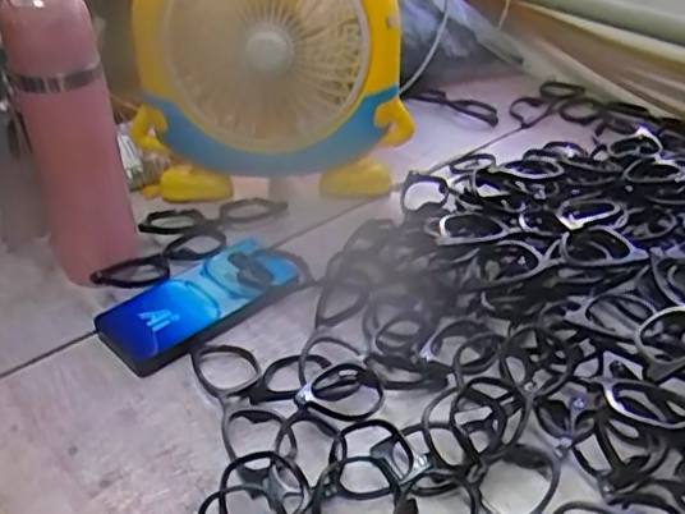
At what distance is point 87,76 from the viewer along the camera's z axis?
1.724ft

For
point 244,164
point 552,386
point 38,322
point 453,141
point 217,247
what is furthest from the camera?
point 453,141

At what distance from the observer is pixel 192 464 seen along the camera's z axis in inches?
18.97

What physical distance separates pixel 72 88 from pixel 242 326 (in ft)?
0.716

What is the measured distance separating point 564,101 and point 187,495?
672 millimetres

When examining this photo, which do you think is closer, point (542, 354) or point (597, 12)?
point (542, 354)

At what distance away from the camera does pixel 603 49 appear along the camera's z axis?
929 mm

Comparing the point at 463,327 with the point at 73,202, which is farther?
the point at 73,202

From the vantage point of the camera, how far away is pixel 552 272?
562mm

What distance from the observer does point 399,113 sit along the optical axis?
2.365ft

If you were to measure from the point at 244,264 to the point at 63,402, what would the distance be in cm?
18.5

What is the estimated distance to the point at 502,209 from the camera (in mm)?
655

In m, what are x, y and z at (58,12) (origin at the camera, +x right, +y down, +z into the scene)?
(-0.197, -0.170, 0.508)

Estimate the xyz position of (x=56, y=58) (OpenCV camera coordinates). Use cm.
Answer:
(-20.9, -14.6, 53.6)

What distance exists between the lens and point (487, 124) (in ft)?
2.893

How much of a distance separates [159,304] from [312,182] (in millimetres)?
245

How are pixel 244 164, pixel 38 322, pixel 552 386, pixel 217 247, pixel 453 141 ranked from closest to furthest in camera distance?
pixel 552 386 → pixel 38 322 → pixel 217 247 → pixel 244 164 → pixel 453 141

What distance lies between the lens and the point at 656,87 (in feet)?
2.945

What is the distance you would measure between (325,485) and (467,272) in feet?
0.724

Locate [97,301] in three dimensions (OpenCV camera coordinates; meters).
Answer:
(-0.204, 0.037, 0.610)

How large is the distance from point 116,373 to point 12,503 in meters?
0.116

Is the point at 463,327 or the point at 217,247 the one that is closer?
the point at 463,327

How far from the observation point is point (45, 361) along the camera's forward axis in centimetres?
55.5
